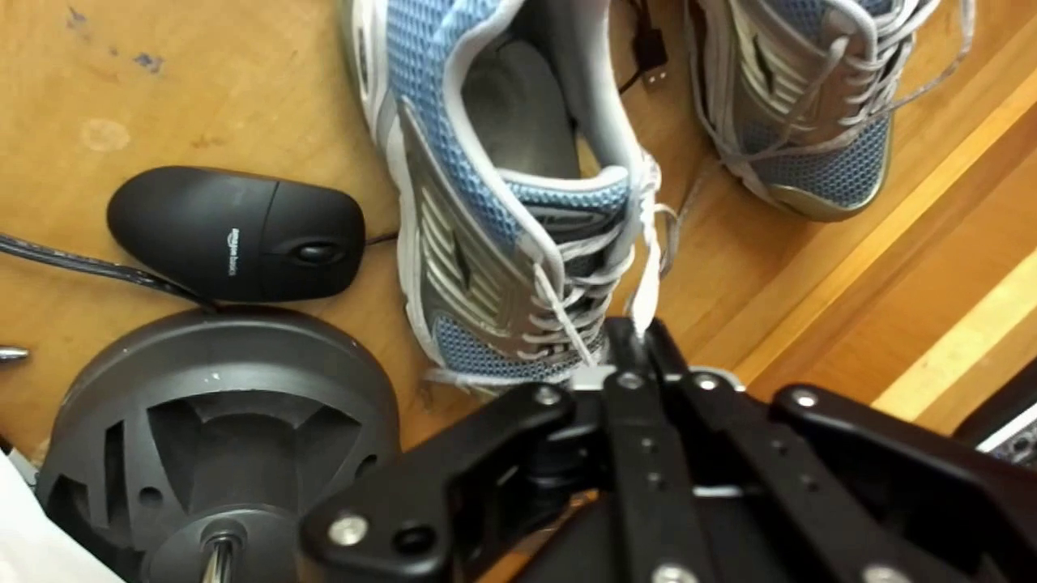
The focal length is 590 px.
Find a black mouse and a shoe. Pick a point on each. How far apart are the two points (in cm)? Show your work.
Black mouse: at (249, 237), depth ≈ 25.8 cm
Shoe: at (797, 59), depth ≈ 25.2 cm
Gap in the image plane ≈ 24.7 cm
Depth gap = 25.8 − 25.2 = 0.6 cm
Straight-line distance = √(gap in the image plane² + depth gap²) = √(24.7² + 0.6²) = 24.7 cm
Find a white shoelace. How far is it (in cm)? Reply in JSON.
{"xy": [898, 25], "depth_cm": 23.3}
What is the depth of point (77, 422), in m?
0.250
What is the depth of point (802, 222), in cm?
41.0
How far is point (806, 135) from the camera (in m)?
0.293
